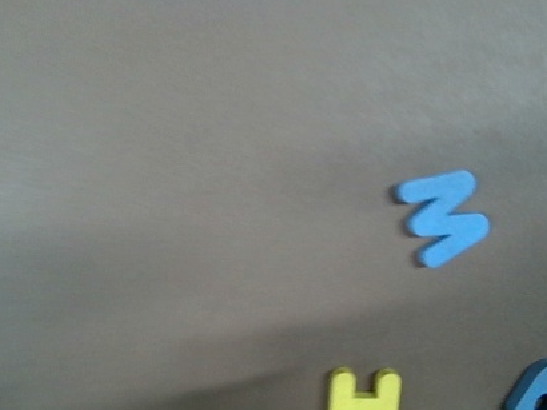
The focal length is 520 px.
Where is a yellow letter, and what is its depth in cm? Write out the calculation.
Position in the image: (376, 406)
Edge pixels: (329, 404), (398, 406)
Span in pixels = √((398 - 329)² + (406 - 404)²) = 69 px
Actual span ≈ 3.1 cm
Distance from the camera = focal length · actual span / span in pixels = 520 · 3.1 / 69 = 23.4 cm
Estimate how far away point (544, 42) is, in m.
0.22
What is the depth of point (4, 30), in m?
0.20
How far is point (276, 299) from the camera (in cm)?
22.2
